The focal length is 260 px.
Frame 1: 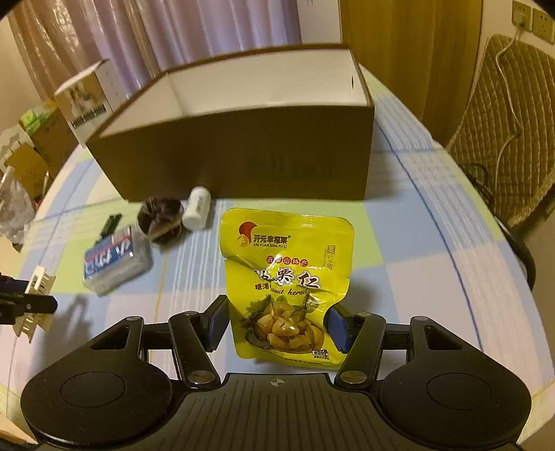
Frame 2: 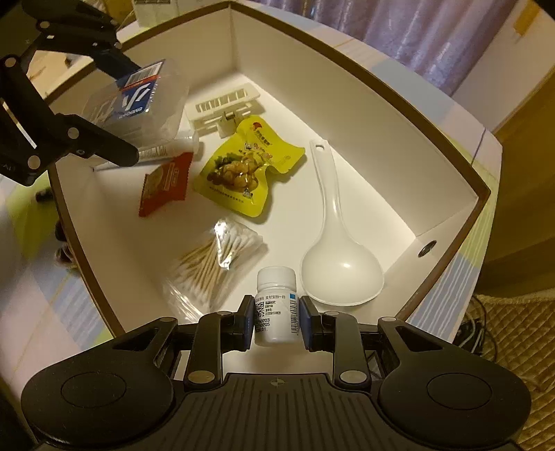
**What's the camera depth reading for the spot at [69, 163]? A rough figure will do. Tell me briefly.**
About 0.18 meters from the camera.

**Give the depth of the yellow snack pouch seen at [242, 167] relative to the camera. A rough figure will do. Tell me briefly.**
The camera is 0.25 meters from the yellow snack pouch seen at [242, 167].

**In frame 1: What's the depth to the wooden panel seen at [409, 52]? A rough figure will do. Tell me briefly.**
The wooden panel seen at [409, 52] sits about 0.55 meters away.

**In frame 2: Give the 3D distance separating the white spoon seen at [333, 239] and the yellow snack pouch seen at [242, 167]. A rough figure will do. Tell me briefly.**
About 0.11 meters.

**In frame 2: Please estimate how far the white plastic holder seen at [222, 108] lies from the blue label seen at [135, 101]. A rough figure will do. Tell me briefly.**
Close to 0.16 meters.

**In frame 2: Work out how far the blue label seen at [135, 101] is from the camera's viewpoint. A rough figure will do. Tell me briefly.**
The depth is 0.11 meters.

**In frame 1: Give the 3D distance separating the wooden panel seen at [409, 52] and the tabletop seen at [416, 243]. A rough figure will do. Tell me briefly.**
That's roughly 0.70 meters.

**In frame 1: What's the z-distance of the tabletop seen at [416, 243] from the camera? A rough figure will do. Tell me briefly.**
0.24 meters, roughly.

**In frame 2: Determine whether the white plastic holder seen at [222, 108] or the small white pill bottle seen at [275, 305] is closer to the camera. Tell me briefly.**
The small white pill bottle sits closer.

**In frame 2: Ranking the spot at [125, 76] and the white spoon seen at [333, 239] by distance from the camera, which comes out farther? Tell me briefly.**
The farther one is the white spoon seen at [333, 239].

